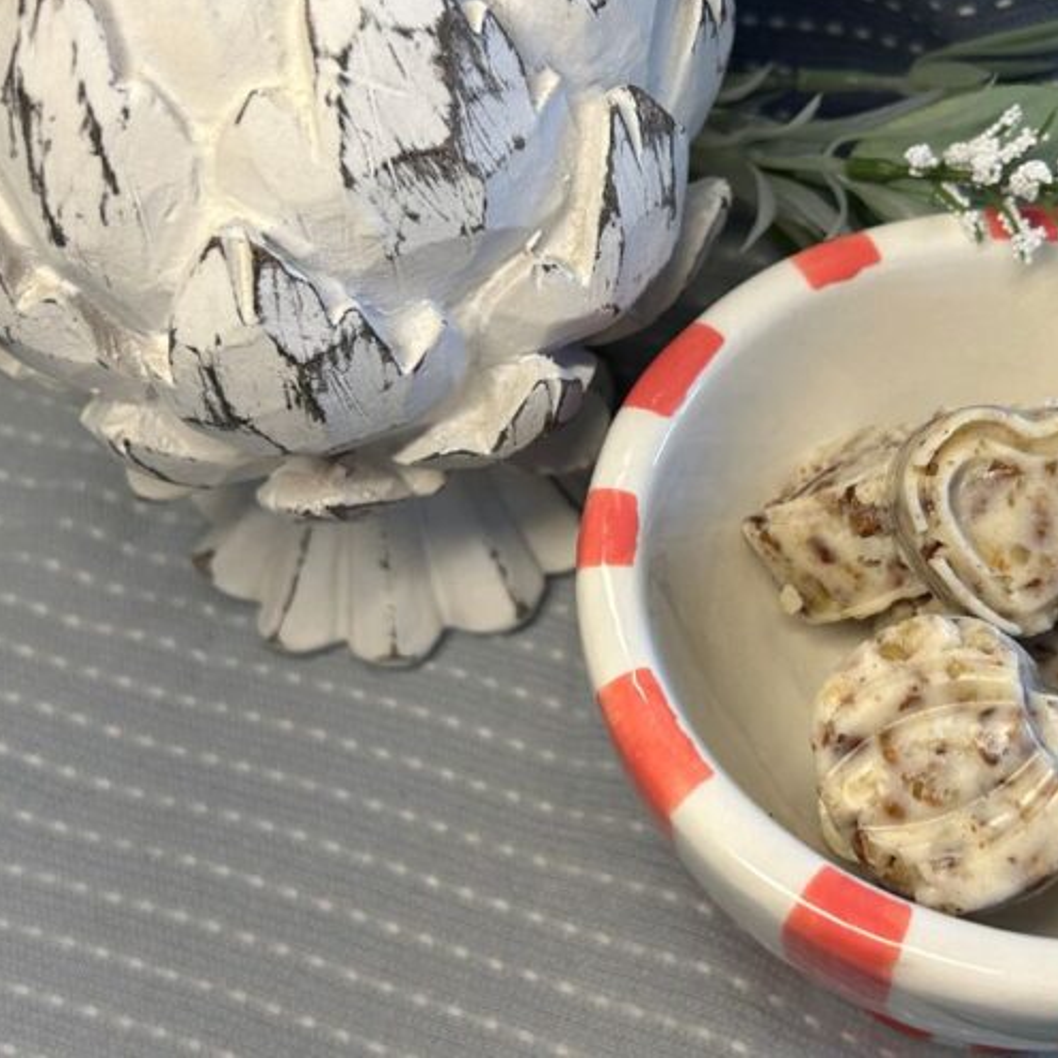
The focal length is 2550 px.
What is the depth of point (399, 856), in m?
0.41
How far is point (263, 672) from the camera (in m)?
0.44
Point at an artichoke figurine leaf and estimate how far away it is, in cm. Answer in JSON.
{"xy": [419, 101], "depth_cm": 33.8}
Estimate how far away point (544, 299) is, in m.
0.36
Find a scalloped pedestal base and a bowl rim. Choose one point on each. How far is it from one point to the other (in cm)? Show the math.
Scalloped pedestal base: pixel (395, 566), depth ≈ 43.0 cm
Bowl rim: pixel (954, 948), depth ≈ 32.9 cm
Offset in the image plane ≈ 9.8 cm
Depth offset = 43.0 - 32.9 = 10.1 cm
Straight-line distance = sqrt(offset in the image plane^2 + depth offset^2) = sqrt(9.8^2 + 10.1^2) = 14.1 cm
